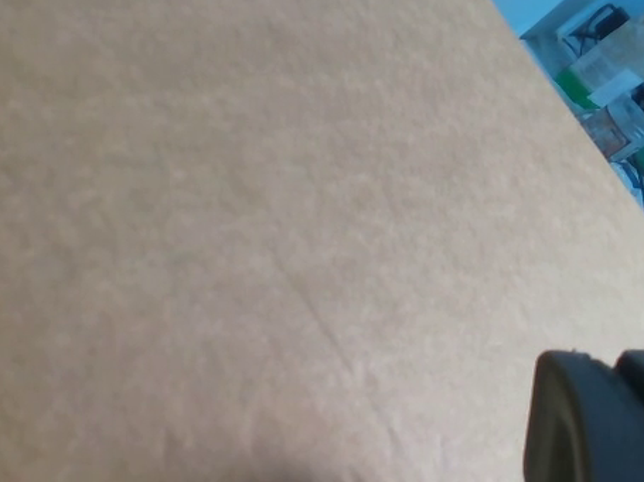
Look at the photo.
camera range to the surface at (622, 471): 3.4 inches
camera-to-surface at (361, 369) distance: 6.1 inches
the surface at (333, 238) depth: 6.7 inches
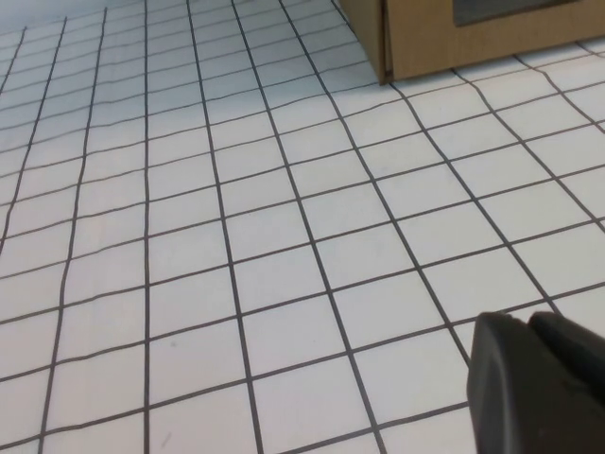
camera range to the surface at (444, 261): 11.4 inches
camera-to-surface at (59, 355) distance: 11.3 inches
the surface at (322, 381) depth: 9.9 inches
